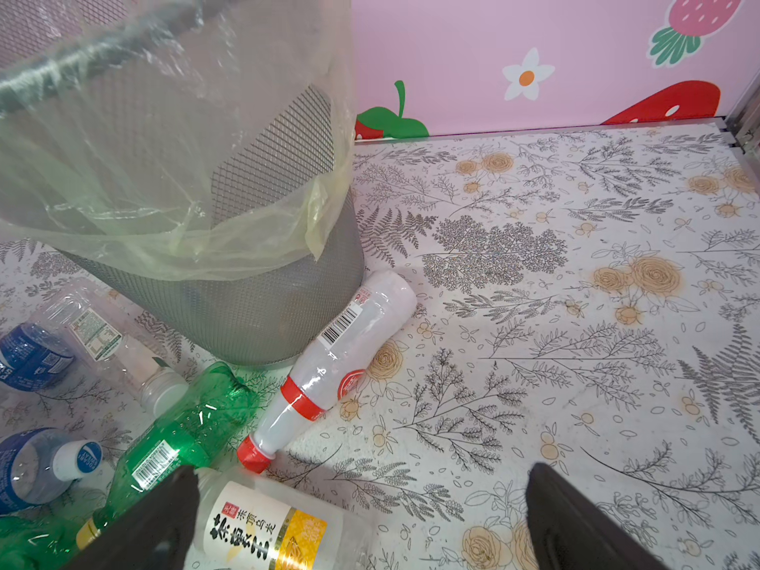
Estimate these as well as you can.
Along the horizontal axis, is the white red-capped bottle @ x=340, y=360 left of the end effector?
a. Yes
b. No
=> a.
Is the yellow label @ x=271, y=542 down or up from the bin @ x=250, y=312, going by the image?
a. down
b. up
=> a.
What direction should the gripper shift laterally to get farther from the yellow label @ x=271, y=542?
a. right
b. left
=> a.
